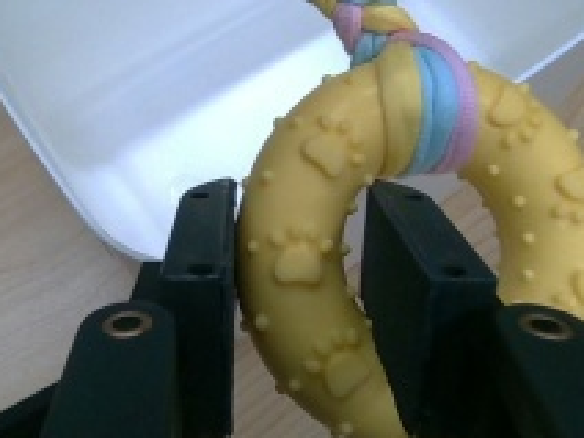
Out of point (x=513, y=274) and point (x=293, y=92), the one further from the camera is point (x=293, y=92).
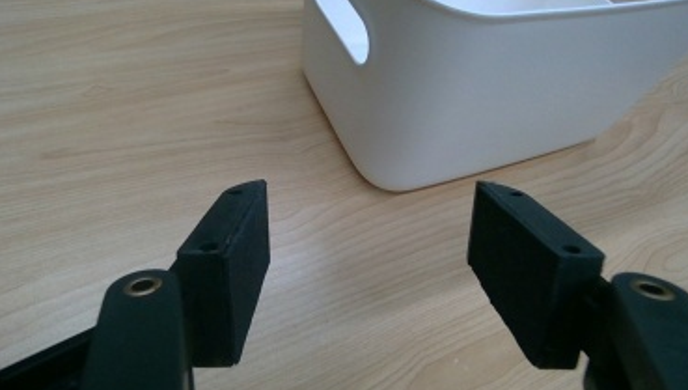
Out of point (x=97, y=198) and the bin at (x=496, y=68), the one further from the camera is point (x=97, y=198).
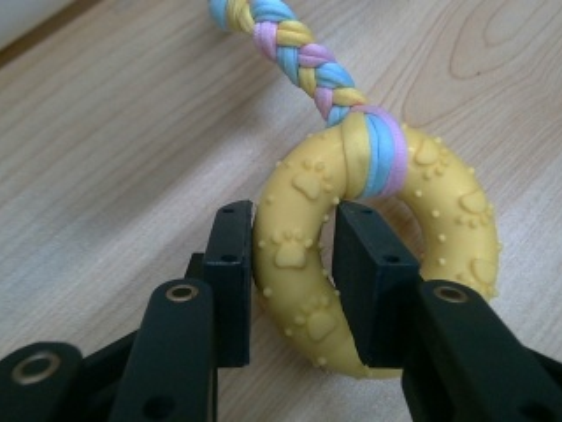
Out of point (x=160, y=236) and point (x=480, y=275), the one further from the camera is point (x=160, y=236).
